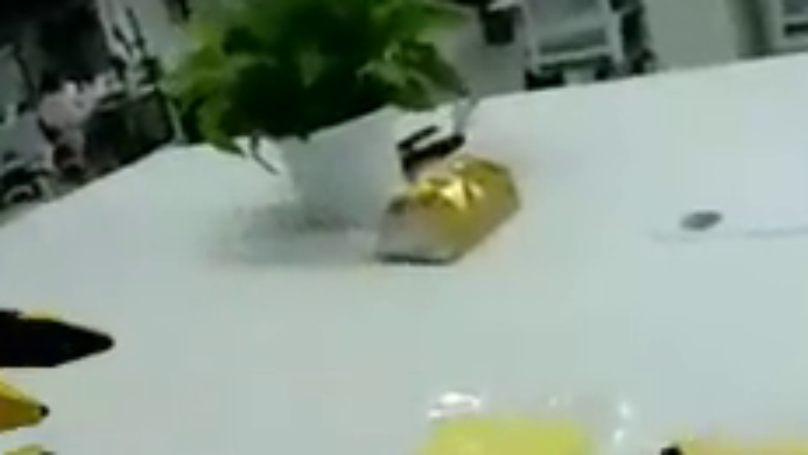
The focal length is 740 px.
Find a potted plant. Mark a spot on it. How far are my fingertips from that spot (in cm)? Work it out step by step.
Where the fingertips would meet: at (420, 437), depth ≈ 12.8 cm
Potted plant: at (302, 68), depth ≈ 81.2 cm
Ahead = object depth - fingertip depth = 81.2 - 12.8 = 68.4 cm
Right of the fingertips ≈ -7.3 cm
Down from the fingertips ≈ -12.9 cm
Total distance = √(ahead² + right² + down²) = √(68.4² + (-7.3)² + (-12.9)²) = 70.0 cm
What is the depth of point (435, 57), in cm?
92.1
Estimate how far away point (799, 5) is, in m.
2.730
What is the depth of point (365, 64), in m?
0.854
